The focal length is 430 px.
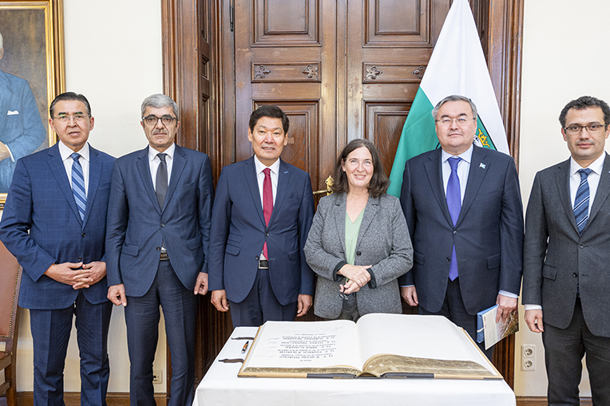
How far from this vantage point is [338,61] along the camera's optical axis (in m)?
2.81

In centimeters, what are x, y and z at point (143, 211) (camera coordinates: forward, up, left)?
(224, -5, 82)

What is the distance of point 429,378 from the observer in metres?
1.12

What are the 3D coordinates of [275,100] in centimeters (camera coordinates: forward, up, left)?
(287, 68, 20)

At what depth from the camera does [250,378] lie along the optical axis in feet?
3.75

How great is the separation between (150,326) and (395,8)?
7.94 ft

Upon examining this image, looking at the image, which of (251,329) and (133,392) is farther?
(133,392)

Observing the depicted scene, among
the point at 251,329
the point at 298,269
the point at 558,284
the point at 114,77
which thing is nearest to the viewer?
the point at 251,329

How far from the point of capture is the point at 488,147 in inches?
95.7

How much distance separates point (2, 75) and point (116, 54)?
699 mm

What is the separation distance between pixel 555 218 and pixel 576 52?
1222 millimetres

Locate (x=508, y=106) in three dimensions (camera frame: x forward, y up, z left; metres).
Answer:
(2.51, 0.57, -1.20)

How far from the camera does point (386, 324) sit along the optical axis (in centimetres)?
142

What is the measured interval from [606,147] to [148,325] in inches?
110

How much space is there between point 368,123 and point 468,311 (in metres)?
1.35

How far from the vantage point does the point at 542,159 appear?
254 cm

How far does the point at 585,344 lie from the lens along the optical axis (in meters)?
1.94

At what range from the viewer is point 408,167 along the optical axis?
2.26 metres

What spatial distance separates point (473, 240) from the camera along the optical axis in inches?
80.4

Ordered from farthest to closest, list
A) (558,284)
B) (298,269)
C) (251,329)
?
(298,269) → (558,284) → (251,329)

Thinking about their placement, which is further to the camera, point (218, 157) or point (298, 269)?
point (218, 157)

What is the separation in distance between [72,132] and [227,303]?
47.0 inches

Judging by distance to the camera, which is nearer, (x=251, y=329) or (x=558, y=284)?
(x=251, y=329)
